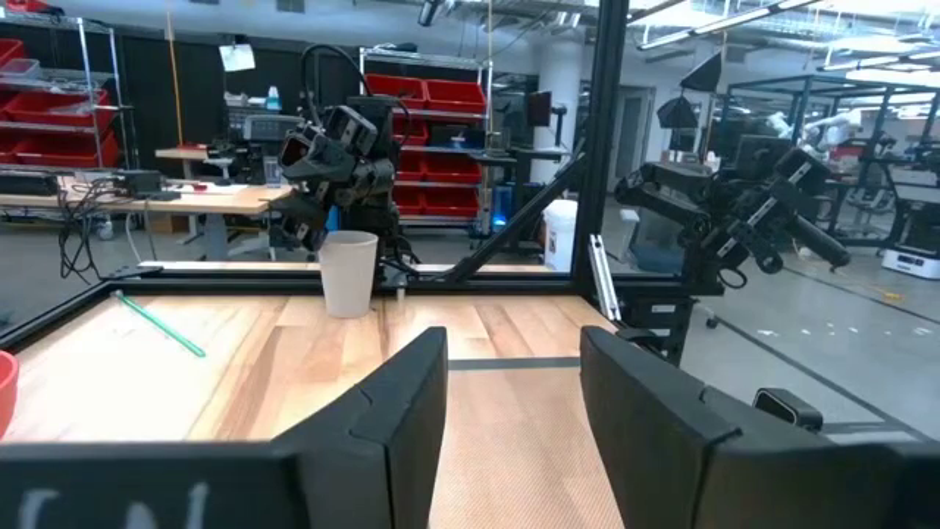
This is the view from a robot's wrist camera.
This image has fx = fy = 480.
- Width of the white cup greater than 1 inch? (Y/N)
= Y
- Before I go further, how long is the white cup? Answer in inches. Leave out the unit.
= 4.9
- What's the depth of the white cup in this frame? Answer in inches. Leave out the unit.
= 25.1
